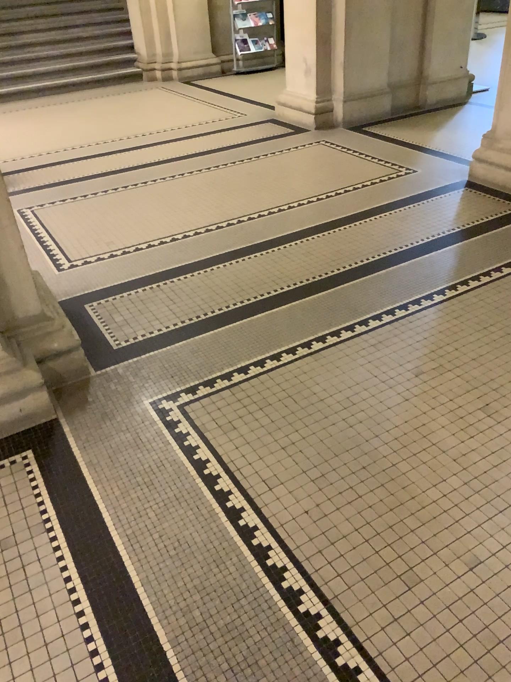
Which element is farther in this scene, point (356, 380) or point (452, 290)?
point (452, 290)

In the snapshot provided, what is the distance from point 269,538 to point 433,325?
1.34 metres

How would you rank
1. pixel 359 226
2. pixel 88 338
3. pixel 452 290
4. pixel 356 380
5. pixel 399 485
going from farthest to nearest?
pixel 359 226 → pixel 452 290 → pixel 88 338 → pixel 356 380 → pixel 399 485

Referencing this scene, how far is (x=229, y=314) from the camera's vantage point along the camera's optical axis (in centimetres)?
274

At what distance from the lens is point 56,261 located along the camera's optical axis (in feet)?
11.0

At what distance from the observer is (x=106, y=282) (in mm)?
3090

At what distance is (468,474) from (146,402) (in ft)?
3.88

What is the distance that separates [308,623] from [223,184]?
3.49m

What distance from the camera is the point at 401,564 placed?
1558mm

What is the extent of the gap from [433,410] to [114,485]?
1152mm

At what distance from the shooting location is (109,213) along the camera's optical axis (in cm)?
396

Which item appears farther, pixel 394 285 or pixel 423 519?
pixel 394 285

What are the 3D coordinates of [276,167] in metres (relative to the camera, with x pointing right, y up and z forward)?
(0.18, 1.34, 4.61)

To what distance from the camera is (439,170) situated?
4316 millimetres

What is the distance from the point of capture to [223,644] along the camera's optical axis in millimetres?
1405

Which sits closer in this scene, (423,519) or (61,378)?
(423,519)

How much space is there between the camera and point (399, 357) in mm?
2371

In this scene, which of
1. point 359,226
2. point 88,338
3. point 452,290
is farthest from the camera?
point 359,226

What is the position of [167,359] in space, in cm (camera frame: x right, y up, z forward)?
(-37, -11, 245)

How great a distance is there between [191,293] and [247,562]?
1.62 meters

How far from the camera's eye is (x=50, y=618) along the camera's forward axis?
1.49 metres

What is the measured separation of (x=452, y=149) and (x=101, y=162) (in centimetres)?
300

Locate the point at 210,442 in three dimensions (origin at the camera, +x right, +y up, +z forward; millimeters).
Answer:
(-155, -382, 2008)
